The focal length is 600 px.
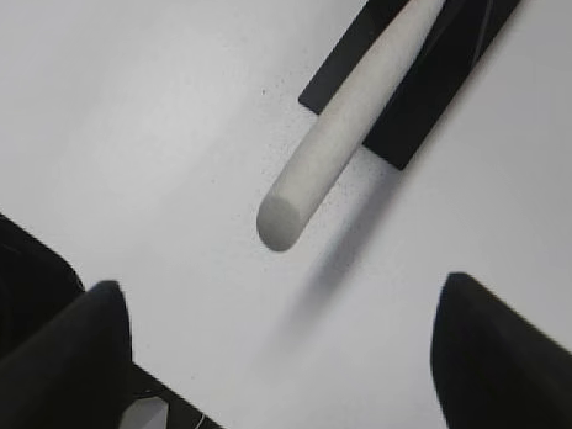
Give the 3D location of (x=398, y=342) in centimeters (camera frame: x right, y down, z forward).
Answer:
(6.7, 7.5, 35.8)

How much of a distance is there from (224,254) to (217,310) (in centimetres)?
3.3

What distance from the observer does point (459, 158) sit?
0.369 metres

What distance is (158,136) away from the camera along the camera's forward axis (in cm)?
36.8

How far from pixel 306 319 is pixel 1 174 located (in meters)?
0.201

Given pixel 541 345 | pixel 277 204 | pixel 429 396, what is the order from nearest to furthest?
pixel 541 345, pixel 277 204, pixel 429 396

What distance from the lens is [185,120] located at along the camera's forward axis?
36.9cm

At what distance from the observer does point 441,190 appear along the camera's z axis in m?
0.367

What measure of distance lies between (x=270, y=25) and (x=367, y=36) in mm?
61

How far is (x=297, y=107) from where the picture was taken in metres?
0.371

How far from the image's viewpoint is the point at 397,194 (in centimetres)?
36.7

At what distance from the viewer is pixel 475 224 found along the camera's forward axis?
1.197 feet

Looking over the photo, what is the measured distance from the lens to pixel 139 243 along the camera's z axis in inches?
14.27

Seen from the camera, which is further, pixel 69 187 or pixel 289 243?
pixel 69 187

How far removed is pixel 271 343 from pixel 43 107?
0.198 meters

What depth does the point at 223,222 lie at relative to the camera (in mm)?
364

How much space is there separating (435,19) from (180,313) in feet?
0.706

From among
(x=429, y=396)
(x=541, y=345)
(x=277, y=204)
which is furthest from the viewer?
(x=429, y=396)

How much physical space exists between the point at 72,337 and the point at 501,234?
12.41 inches

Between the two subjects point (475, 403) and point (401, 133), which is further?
point (401, 133)

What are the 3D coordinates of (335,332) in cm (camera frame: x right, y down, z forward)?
(3.0, 7.0, 35.9)

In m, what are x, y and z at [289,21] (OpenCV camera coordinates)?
(0.002, -0.120, 0.375)

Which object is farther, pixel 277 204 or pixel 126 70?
pixel 126 70
